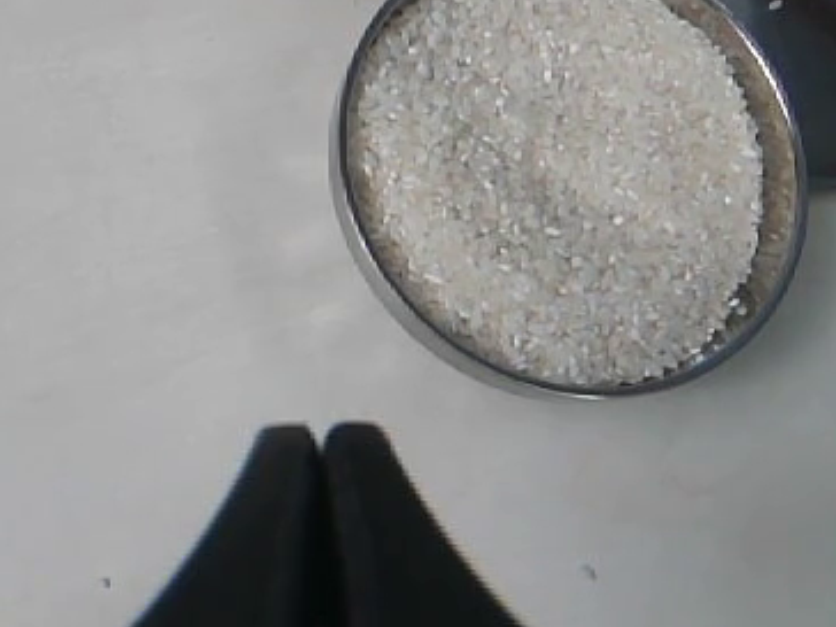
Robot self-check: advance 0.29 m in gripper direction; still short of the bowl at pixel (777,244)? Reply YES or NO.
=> NO
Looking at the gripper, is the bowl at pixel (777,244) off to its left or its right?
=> right
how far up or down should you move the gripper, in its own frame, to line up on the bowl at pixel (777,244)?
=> 0.051 m down
